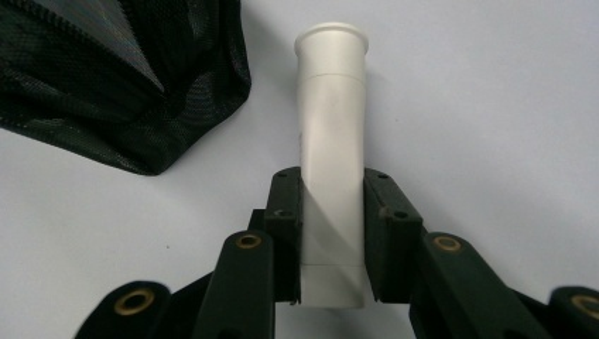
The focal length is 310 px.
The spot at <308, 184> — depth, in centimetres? 8.7cm
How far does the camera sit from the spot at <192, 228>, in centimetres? 11.3cm
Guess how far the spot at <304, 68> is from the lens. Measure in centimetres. 8.7cm
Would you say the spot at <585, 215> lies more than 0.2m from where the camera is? No
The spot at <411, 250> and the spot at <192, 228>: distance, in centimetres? 7.7cm
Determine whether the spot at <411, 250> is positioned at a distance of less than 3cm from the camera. No
